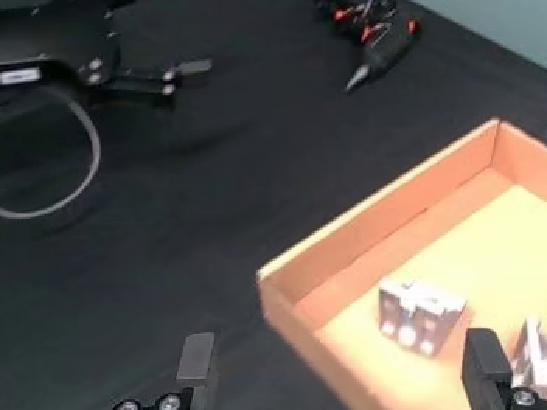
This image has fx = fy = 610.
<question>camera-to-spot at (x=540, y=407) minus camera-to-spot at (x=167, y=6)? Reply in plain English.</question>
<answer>About -47.9 centimeters.</answer>
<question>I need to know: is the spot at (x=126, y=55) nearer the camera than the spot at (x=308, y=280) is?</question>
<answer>Nope</answer>
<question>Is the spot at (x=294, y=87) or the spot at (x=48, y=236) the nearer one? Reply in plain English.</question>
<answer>Looks like the spot at (x=48, y=236).</answer>
